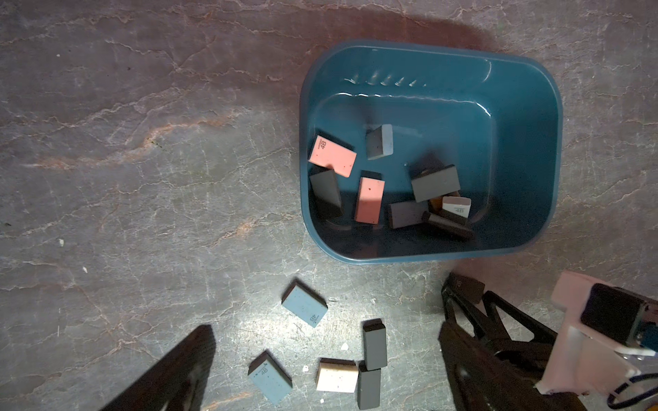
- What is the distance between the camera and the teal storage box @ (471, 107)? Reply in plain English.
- In camera coordinates, the teal storage box @ (471, 107) has a depth of 0.263 m.
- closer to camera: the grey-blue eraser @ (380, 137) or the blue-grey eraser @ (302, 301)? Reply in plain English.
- Checking the grey-blue eraser @ (380, 137) against the blue-grey eraser @ (302, 301), the one with less depth is the grey-blue eraser.
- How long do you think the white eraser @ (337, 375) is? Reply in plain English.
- Lengthwise, the white eraser @ (337, 375) comes in at around 0.046 m.
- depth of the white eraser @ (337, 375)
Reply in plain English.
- The estimated depth of the white eraser @ (337, 375) from the camera is 0.255 m.
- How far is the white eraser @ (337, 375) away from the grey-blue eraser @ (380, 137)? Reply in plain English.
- In the real scene, the white eraser @ (337, 375) and the grey-blue eraser @ (380, 137) are separated by 0.241 m, point to point.
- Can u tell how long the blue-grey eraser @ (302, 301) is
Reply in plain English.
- A ruler laid along the blue-grey eraser @ (302, 301) would read about 0.047 m.
